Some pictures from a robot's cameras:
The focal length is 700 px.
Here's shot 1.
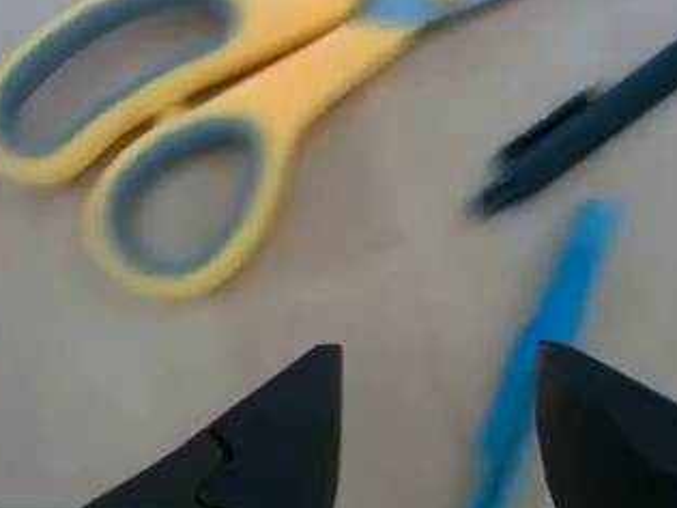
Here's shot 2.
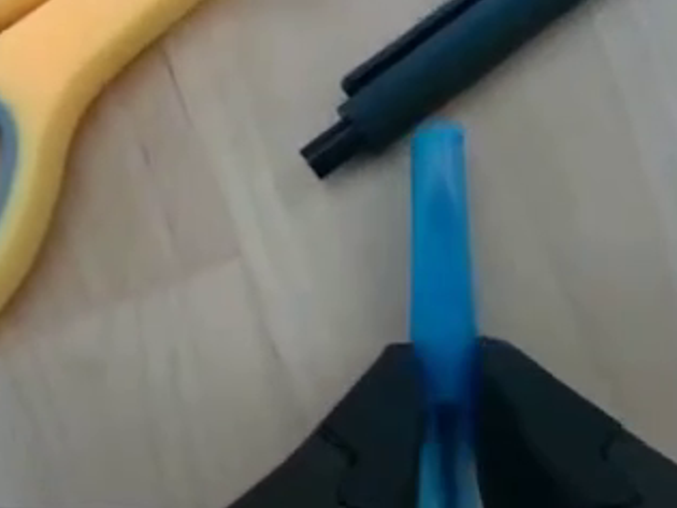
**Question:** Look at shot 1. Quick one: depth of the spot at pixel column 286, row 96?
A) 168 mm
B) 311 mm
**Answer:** A

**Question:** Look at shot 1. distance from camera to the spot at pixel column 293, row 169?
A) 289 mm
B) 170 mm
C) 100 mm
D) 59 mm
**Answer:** B

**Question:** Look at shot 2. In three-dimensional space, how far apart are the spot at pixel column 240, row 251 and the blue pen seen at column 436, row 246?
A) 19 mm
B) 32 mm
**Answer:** B

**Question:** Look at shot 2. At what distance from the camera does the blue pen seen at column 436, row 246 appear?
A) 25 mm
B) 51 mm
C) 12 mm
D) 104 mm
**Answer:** D

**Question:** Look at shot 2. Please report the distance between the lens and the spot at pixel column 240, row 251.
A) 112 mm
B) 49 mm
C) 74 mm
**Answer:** A

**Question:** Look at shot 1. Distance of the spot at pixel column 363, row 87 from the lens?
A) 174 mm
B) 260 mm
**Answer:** A

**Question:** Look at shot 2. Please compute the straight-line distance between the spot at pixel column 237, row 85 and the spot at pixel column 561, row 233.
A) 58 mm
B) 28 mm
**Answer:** A

